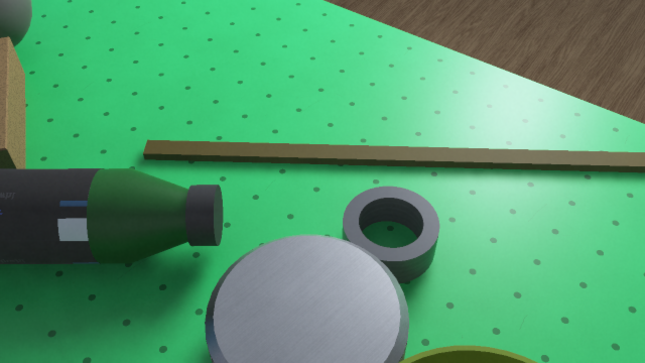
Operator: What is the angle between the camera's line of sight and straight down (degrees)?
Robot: 43
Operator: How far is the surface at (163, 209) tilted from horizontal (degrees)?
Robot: 35
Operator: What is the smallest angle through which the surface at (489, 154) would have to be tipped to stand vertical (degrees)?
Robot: 90
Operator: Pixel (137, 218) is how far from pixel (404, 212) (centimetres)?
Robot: 13
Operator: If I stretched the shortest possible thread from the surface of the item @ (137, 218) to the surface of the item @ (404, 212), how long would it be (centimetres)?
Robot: 6
